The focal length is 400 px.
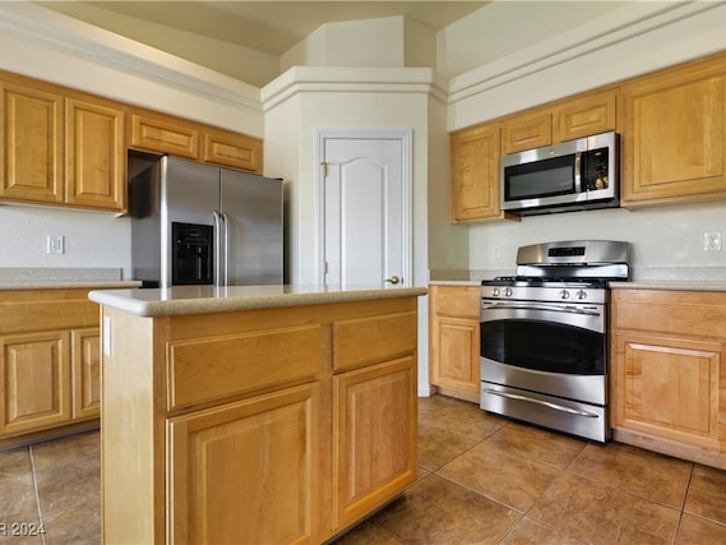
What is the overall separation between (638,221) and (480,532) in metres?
2.22

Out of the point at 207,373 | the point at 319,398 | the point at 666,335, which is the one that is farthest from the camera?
the point at 666,335

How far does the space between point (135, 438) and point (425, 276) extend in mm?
2357

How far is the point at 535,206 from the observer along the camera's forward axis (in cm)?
279

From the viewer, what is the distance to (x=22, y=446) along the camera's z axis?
7.49 feet

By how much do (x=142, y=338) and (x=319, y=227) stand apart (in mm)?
2210

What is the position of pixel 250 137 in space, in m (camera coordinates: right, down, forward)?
(-0.96, -1.16, 3.46)

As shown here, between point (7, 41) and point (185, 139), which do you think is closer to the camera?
point (7, 41)

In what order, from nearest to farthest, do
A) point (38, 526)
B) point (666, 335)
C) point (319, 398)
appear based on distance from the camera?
point (319, 398) < point (38, 526) < point (666, 335)

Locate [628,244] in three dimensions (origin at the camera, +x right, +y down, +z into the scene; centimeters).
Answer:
(178, -19, 258)

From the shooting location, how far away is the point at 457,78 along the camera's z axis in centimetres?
315

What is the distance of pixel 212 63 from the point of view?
371 cm

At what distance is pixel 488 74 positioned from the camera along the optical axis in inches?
117

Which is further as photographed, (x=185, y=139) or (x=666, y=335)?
(x=185, y=139)

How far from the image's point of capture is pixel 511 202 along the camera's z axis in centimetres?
292

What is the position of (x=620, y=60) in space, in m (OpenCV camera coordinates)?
(1.60, -1.32, 2.39)

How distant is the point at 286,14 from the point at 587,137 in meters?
2.69

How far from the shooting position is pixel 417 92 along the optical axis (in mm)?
3073

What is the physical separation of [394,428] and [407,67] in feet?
10.2

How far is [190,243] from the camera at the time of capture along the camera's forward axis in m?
2.76

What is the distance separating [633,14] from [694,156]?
0.92 m

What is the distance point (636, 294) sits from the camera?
2.06 metres

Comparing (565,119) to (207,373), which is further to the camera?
(565,119)
